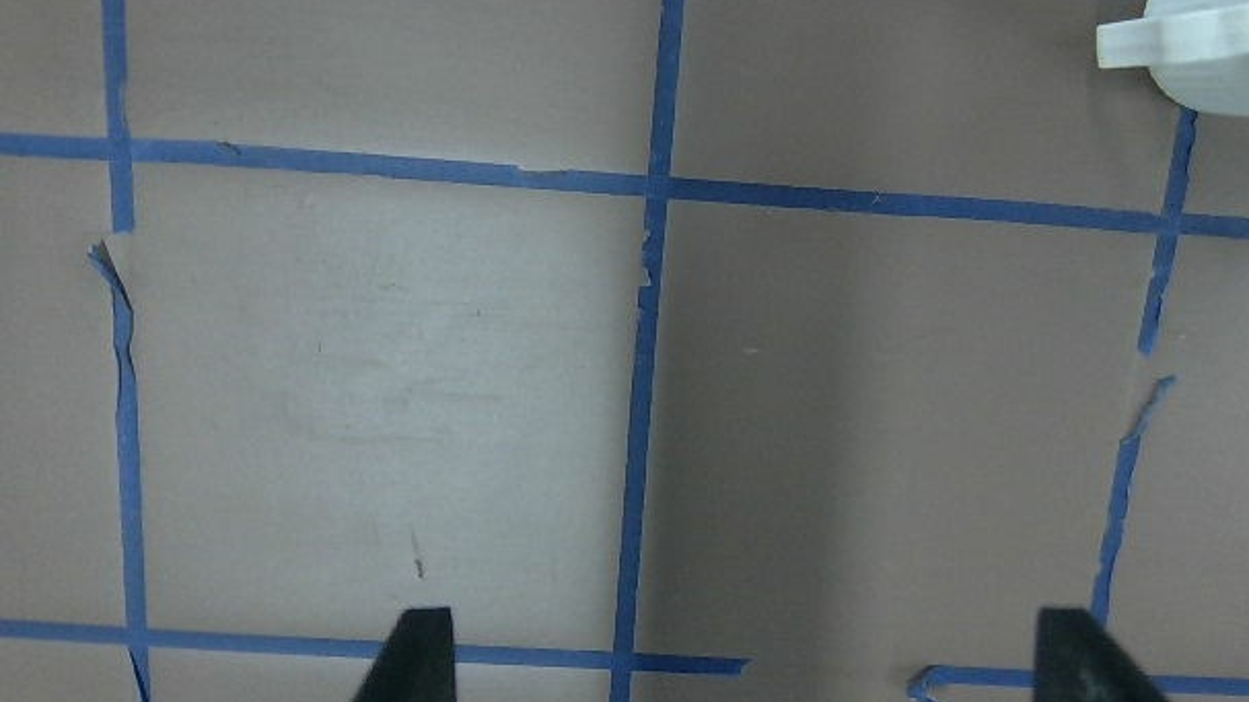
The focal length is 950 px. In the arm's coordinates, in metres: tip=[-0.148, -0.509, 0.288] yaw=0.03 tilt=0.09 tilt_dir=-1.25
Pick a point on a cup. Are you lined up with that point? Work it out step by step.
Cup: at (1223, 38)
Where the gripper would land: (674, 292)
Gap right in the image ≈ 0.198 m
Gap up in the image ≈ 0.108 m
Image right, in the arm's axes = (cos(yaw), sin(yaw)) = (cos(0.03), sin(0.03)) = (1.000, 0.030)
Image up, in the arm's axes = (-sin(yaw), cos(yaw)) = (-0.030, 1.000)
Move = gap right * image right + gap up * image up = 0.198 * (1.000, 0.030) + 0.108 * (-0.030, 1.000) = (0.195, 0.114) m
Target = tip + move = (-0.148, -0.509) + (0.195, 0.114) = (0.047, -0.395) m
Distance to move = sqrt(0.195^2 + 0.114^2) = 0.226 m
Lined up (within 0.02 m)? 0.226 >= 0.02, so no
